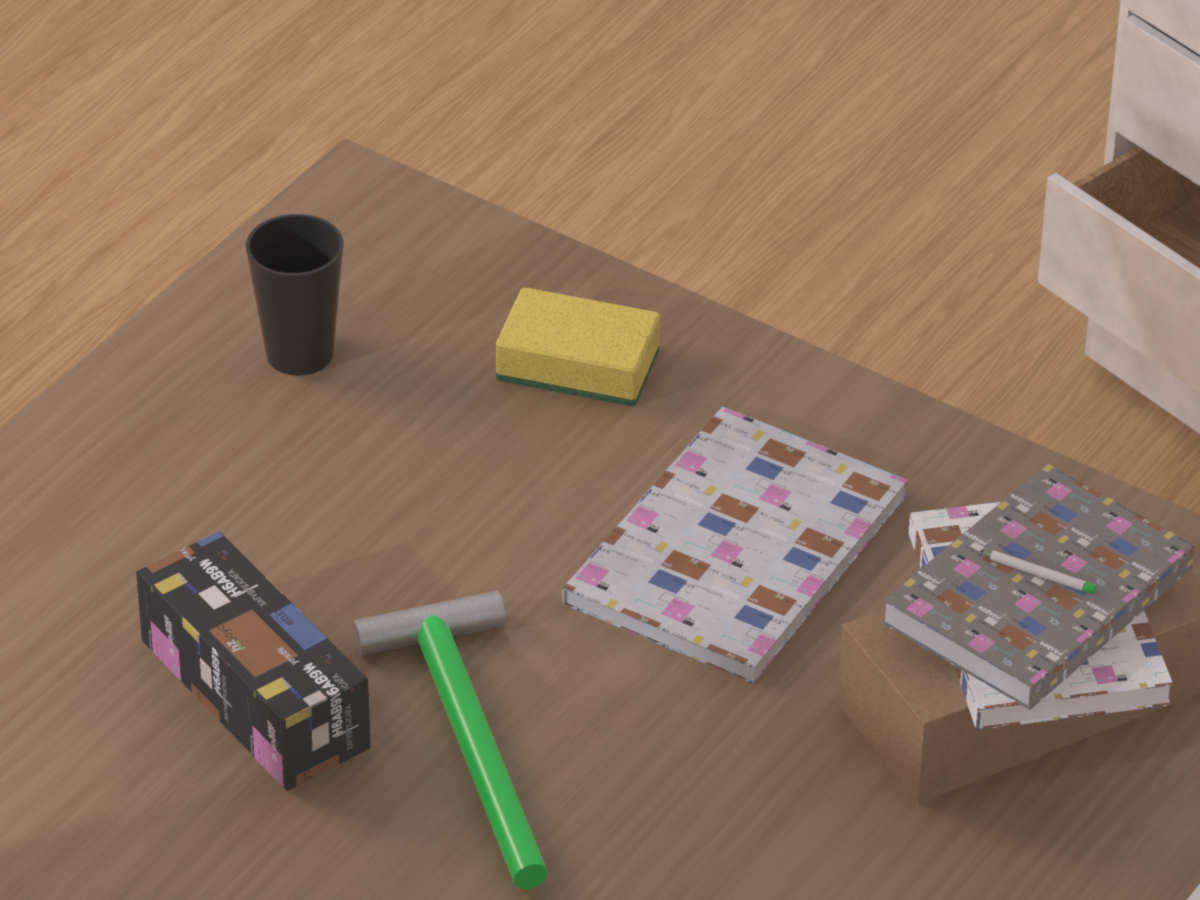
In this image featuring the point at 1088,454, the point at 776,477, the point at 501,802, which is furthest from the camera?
the point at 1088,454

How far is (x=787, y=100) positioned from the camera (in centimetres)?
518.8

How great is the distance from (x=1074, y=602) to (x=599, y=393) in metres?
0.503

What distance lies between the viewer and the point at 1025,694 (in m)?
3.213

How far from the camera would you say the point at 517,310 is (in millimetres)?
3633

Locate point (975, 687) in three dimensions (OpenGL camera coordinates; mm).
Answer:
(263, -166, -3232)

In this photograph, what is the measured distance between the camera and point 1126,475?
472.3 centimetres

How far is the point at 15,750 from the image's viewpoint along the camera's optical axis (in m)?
3.322

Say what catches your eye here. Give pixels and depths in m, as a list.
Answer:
- box [254, 660]: 3.290 m
- hammer [464, 710]: 3.320 m

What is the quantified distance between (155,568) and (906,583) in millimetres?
548

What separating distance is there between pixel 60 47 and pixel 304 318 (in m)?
1.748

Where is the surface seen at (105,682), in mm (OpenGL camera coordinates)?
(-362, -170, -3375)

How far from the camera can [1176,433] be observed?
4772mm

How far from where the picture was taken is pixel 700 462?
3.534m

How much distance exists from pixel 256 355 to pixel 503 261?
22.7 cm

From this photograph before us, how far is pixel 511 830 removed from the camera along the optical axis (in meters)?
3.233

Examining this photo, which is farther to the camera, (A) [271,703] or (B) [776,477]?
(B) [776,477]
